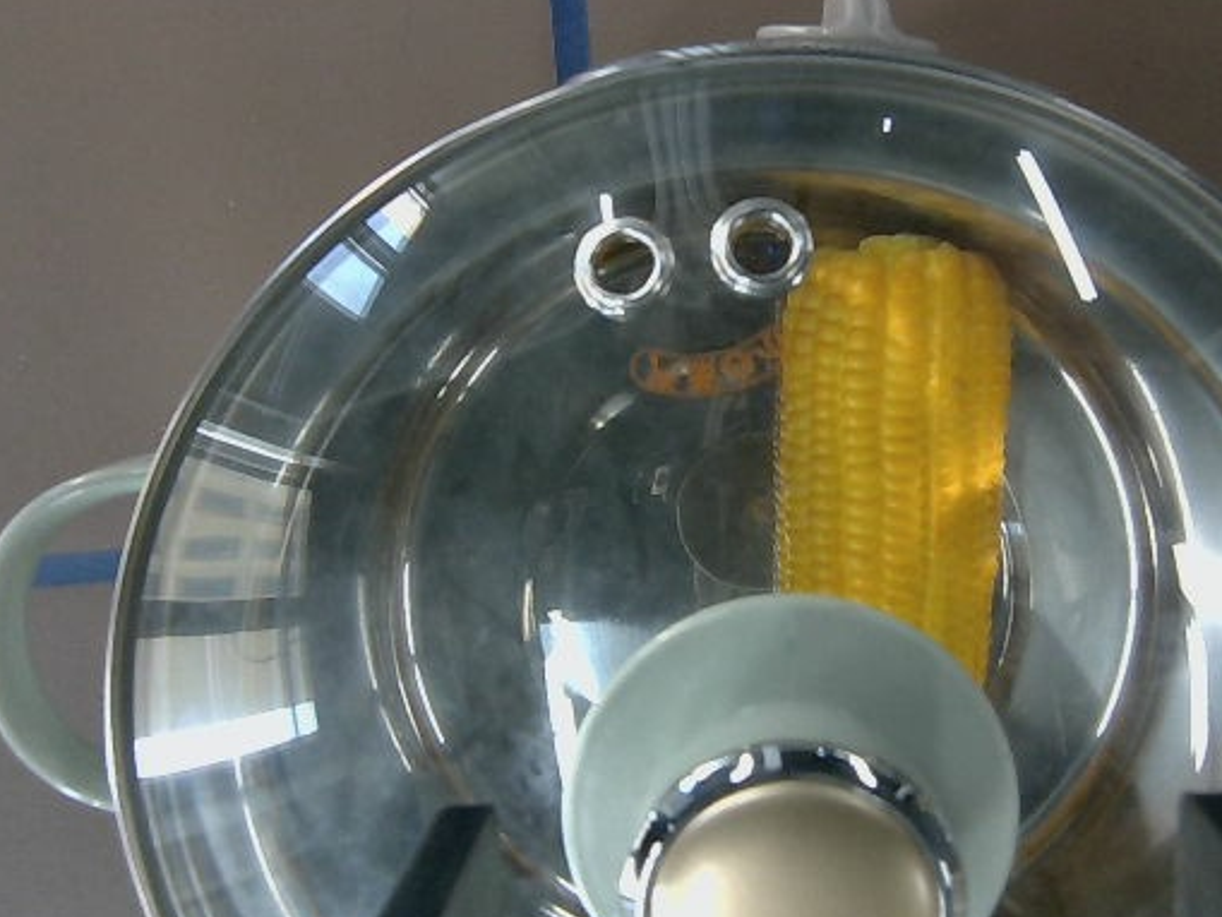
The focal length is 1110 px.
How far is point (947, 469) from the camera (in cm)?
23.1
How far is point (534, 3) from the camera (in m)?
0.312
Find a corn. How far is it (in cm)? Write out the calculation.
Position in the image: (894, 349)
Endpoints: (776, 447), (1002, 462)
Size in pixels = sqrt((1002 - 776)**2 + (462 - 447)**2) = 226 px
Physical size ~ 4.9 cm
Distance from the camera = focal length * physical size / size in pixels = 1110 * 4.9 / 226 = 24.1 cm
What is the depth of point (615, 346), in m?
0.249
